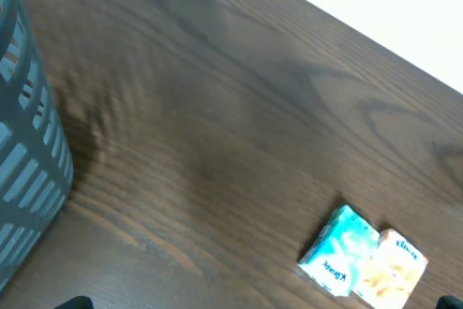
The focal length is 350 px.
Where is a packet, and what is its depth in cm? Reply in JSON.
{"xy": [342, 248], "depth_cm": 33.1}
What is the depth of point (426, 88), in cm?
44.9
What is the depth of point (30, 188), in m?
0.219
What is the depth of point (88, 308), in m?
0.095
